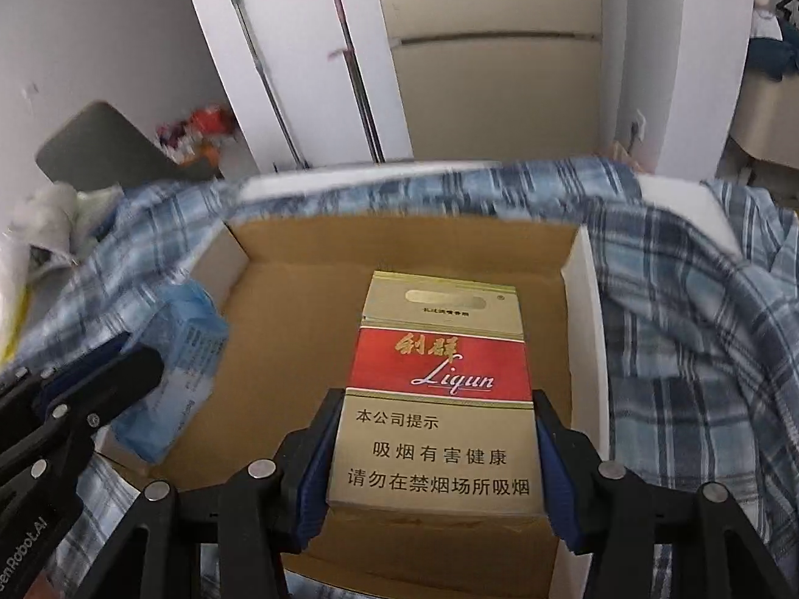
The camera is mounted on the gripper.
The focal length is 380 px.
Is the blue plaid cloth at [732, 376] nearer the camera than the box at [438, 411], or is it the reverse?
It's the box.
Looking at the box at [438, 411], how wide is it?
It's about 5.4 centimeters across.
